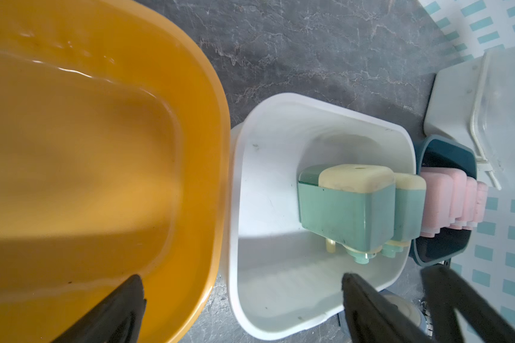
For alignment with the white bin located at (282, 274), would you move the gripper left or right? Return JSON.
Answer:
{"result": "right"}
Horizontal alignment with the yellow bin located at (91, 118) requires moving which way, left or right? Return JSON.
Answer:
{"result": "left"}
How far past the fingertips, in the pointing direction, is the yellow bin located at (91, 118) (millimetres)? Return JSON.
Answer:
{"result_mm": 71}
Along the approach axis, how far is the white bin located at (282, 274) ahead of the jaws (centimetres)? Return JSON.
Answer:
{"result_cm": 8.0}
